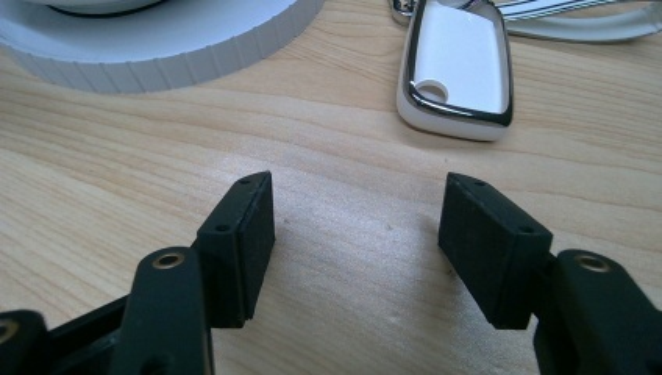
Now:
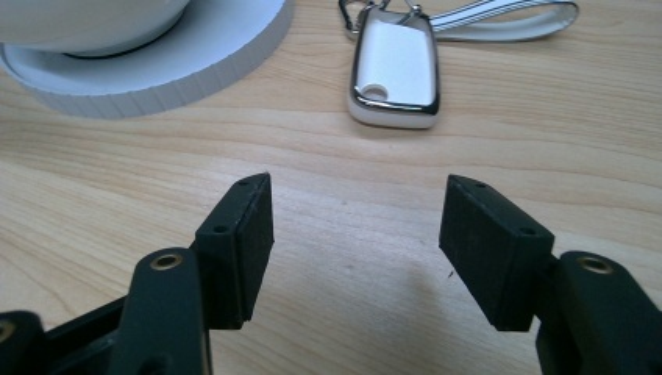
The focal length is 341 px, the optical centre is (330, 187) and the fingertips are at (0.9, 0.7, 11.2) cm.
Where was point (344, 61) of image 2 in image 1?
[389, 48]
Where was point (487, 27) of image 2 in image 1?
[561, 22]
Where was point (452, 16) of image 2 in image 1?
[523, 5]
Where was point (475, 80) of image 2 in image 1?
[547, 86]
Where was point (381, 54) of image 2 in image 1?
[440, 44]
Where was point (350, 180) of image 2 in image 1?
[396, 198]
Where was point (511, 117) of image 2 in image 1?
[592, 136]
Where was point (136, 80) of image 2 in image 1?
[137, 48]
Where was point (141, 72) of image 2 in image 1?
[143, 39]
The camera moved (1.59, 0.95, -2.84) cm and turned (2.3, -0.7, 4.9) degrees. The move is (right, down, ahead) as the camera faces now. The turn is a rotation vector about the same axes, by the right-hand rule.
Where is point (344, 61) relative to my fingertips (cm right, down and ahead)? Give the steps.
Match in image 1: (389, 48)
Lens distortion: small
Corrected for the turn = (389, 48) rotated by (-2.3, 0.7, -4.9) degrees = (381, 59)
Parallax in x = 381 - 344 = 37 px
Pixels from centre = 381 - 330 = 51 px
Depth = (focal length × move right - pixels from centre × move ahead) / parallax = (341 × 1.59 - 51 × (-2.84)) / 37 = (542.19 - (-144.84)) / 37 = 687.03 / 37 = 18.6 cm
Right of the camera = (x - centre x) × depth / focal length = (344 - 330) × 18.6 / 341 = 0.8 cm
Down from the camera = (y - centre y) × depth / focal length = (61 - 187) × 18.6 / 341 = -6.9 cm
Offset = (right, down, depth) - fingertips = (0.8, -6.9, 18.6) - (0.9, 0.7, 11.2) = (-0.1, -7.6, 7.4) cm
Would the fingertips close on that exact spot? no
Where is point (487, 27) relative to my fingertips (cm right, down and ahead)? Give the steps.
Match in image 1: (561, 22)
Lens distortion: small
Corrected for the turn = (561, 22) rotated by (-2.3, 0.7, -4.9) degrees = (548, 18)
Parallax in x = 548 - 487 = 61 px
Pixels from centre = 548 - 330 = 218 px
Depth = (focal length × move right - pixels from centre × move ahead) / parallax = (341 × 1.59 - 218 × (-2.84)) / 61 = (542.19 - (-619.12)) / 61 = 1161.31 / 61 = 19.0 cm
Right of the camera ≈ 8.9 cm
Down from the camera ≈ -9.0 cm
Offset = (right, down, depth) - fingertips = (8.9, -9.0, 19.0) - (0.9, 0.7, 11.2) = (8.0, -9.7, 7.8) cm
Would the fingertips close on that exact spot? no
